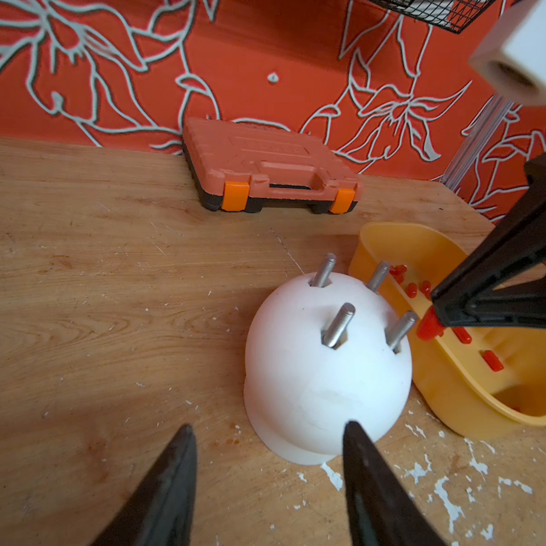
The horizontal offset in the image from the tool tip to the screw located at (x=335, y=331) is 4 centimetres to the right.
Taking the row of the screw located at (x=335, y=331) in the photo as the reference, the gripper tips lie below it.
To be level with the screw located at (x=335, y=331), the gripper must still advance 7 centimetres.
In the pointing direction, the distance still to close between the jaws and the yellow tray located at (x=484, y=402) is 11 centimetres.
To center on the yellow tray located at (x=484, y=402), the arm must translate right.
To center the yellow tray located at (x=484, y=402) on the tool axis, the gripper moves 17 centimetres to the right and 11 centimetres down.
